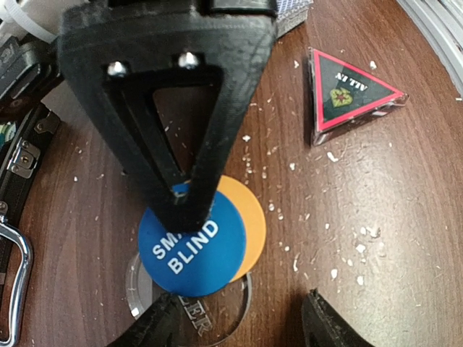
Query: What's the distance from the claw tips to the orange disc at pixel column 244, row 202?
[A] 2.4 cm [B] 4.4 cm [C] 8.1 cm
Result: B
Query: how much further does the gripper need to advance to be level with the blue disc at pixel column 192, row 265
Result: 0.6 cm
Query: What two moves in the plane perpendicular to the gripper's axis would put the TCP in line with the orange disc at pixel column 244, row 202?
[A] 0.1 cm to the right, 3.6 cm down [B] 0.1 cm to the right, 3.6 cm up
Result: B
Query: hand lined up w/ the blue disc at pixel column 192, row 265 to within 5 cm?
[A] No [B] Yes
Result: B
